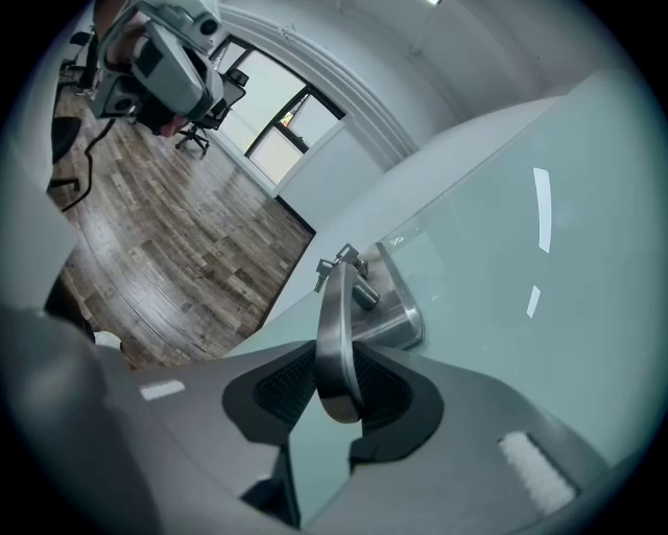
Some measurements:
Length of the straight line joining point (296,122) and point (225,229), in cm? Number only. 196
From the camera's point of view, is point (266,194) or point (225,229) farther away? point (266,194)
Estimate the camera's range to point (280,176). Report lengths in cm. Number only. 222
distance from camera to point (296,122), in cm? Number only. 189
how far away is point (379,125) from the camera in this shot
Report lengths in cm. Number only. 159
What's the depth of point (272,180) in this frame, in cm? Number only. 226
